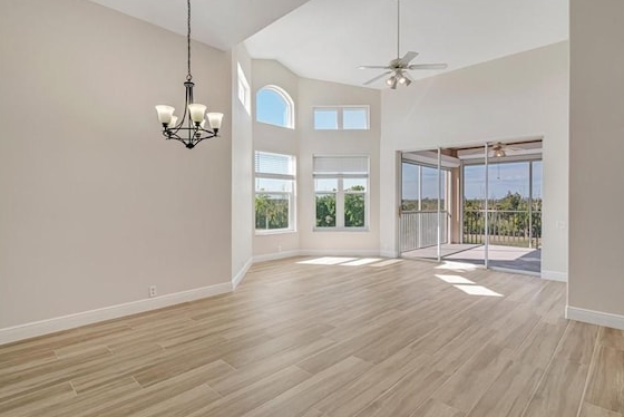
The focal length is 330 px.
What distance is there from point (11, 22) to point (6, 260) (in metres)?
2.22

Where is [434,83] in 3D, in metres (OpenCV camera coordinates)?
(2.57, -2.65, 6.99)

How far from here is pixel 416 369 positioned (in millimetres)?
2588

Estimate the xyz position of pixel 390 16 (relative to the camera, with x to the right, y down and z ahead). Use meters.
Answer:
(1.18, -2.92, 5.00)

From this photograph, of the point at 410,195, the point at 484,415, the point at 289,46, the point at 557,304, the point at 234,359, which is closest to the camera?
the point at 484,415

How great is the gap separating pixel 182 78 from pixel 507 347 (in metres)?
4.62

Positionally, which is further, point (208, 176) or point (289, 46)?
point (289, 46)

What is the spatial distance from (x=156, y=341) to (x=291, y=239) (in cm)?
476

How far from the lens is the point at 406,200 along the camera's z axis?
773 centimetres

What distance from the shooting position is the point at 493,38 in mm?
5469

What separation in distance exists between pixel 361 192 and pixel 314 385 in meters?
5.95

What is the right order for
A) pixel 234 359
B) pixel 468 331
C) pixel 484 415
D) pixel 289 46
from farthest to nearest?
1. pixel 289 46
2. pixel 468 331
3. pixel 234 359
4. pixel 484 415

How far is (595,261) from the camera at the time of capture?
11.9ft

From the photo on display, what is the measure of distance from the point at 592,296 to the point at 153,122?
5329 mm

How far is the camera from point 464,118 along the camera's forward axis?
6619 millimetres

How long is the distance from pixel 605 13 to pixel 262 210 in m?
5.86

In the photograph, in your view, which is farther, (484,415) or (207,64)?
(207,64)

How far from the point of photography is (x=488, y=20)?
5.00 meters

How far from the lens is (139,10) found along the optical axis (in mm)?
3555

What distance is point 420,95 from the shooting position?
7.18 m

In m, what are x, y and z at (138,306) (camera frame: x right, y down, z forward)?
(-2.06, 1.16, 3.79)

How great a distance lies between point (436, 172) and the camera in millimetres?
7750

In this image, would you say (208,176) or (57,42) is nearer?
(57,42)
